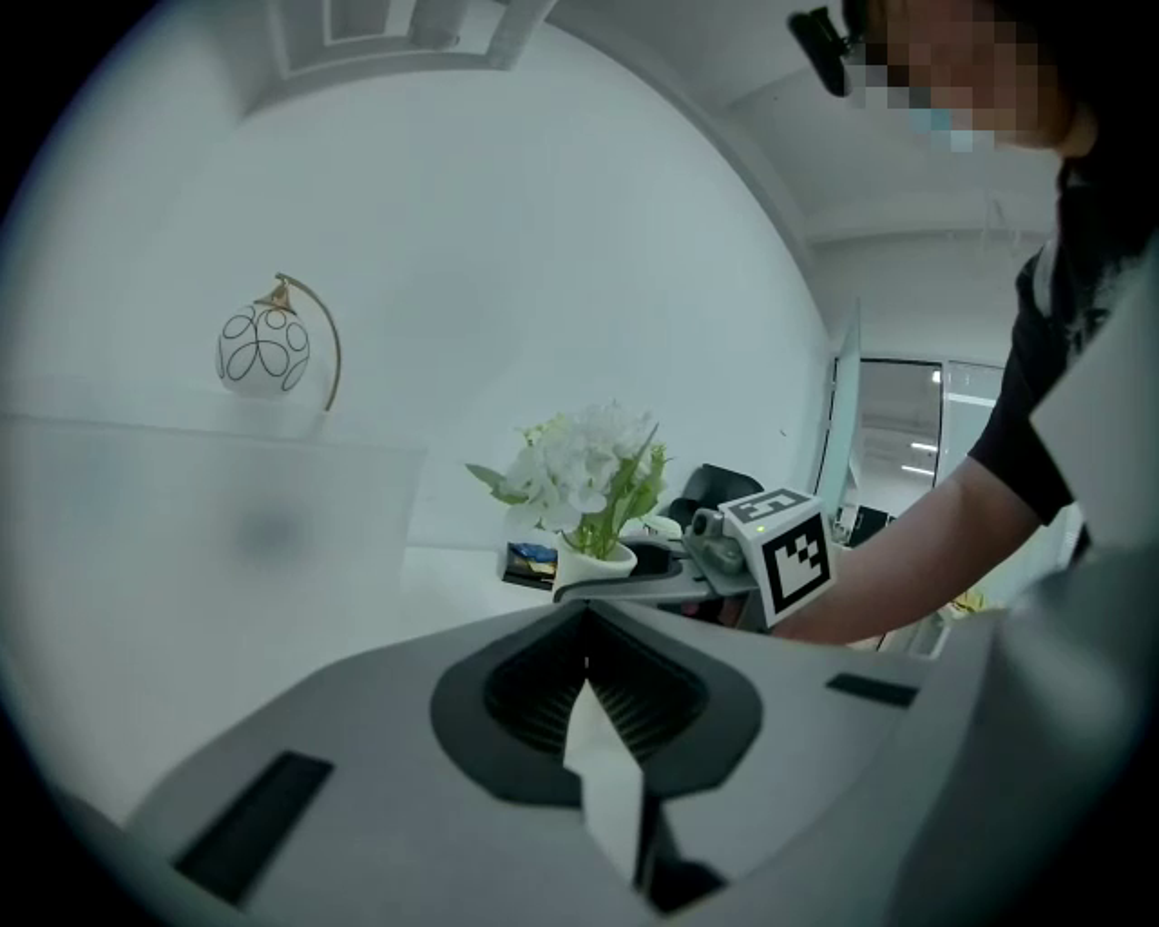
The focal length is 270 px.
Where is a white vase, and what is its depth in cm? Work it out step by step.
Position in the image: (576, 567)
Edges: (558, 563), (632, 568)
Apparent size = sqrt((632 - 558)^2 + (568 - 563)^2) = 74 px
Real size ≈ 4.9 cm
Distance = focal length * real size / apparent size = 270 * 4.9 / 74 = 17.9 cm
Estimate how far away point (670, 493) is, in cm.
84.8
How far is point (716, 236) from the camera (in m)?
0.771
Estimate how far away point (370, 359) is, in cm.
38.8
